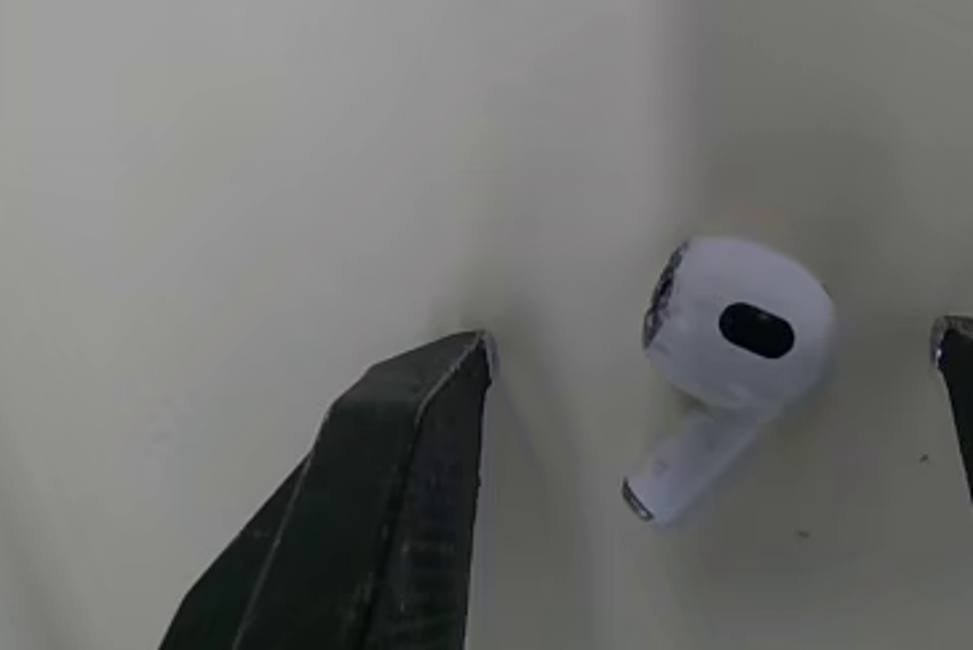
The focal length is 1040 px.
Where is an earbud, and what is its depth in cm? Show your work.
Position in the image: (739, 330)
Edge pixels: (720, 479), (749, 242)
Size in the image = sqrt((749 - 720)^2 + (479 - 242)^2) = 239 px
Physical size: about 2.4 cm
Depth = focal length * physical size / size in the image = 1040 * 2.4 / 239 = 10.4 cm
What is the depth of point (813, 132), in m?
0.10
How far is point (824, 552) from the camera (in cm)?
10.5
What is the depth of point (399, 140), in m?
0.10
